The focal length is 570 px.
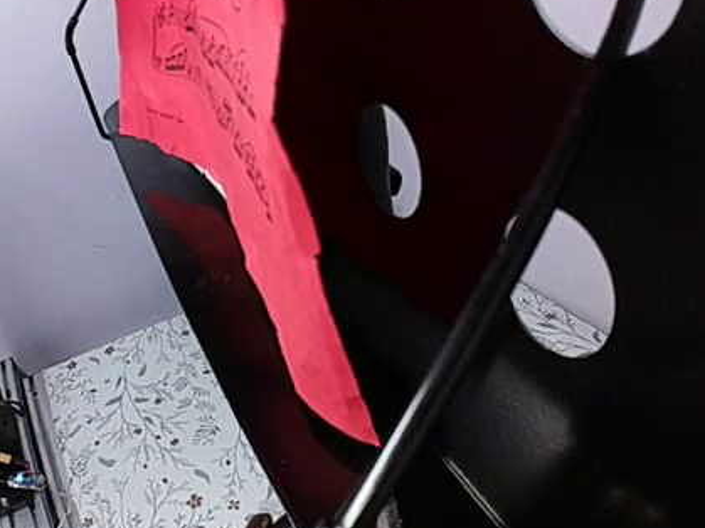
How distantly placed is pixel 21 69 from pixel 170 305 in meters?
0.47

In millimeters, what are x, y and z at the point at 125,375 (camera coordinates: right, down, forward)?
(-324, 163, 769)

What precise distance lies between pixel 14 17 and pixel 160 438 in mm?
582

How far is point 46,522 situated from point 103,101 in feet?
1.85

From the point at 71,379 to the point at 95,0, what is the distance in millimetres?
544

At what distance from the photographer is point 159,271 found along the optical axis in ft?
2.98

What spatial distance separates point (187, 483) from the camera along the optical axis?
60.9 cm

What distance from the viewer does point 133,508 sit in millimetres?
576

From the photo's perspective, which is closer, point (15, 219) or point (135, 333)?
point (15, 219)

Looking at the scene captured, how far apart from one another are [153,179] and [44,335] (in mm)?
731

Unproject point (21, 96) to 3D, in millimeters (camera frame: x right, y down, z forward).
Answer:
(-450, -225, 667)

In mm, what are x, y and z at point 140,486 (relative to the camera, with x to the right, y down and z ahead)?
(-244, 262, 603)

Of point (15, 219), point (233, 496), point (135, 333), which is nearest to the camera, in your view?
point (233, 496)

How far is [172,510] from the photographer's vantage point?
57.5cm

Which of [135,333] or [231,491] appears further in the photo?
[135,333]

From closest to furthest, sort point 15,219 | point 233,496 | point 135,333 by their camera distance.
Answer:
1. point 233,496
2. point 15,219
3. point 135,333

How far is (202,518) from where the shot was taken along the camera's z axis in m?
0.57

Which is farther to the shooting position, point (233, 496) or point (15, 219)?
point (15, 219)

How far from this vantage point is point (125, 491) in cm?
59.8

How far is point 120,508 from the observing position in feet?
1.89

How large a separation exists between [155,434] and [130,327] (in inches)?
11.85

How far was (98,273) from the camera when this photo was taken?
84.5cm

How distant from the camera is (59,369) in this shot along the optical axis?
30.92 inches
